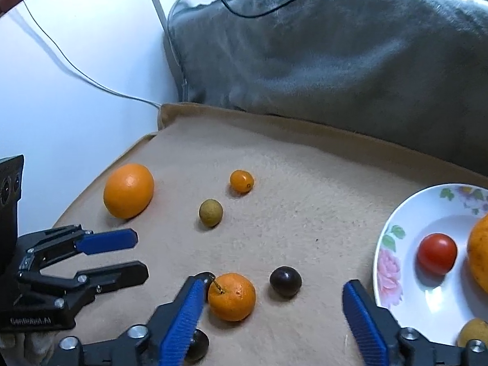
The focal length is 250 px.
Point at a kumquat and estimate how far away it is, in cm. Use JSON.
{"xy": [241, 181], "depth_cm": 26.6}
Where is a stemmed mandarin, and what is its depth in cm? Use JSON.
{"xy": [232, 296], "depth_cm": 17.3}
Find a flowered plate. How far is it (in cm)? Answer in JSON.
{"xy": [392, 242], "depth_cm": 17.2}
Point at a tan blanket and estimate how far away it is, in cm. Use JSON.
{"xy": [310, 213], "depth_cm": 23.7}
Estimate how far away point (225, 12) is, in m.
0.25
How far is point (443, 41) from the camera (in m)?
0.13
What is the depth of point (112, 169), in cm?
38.7
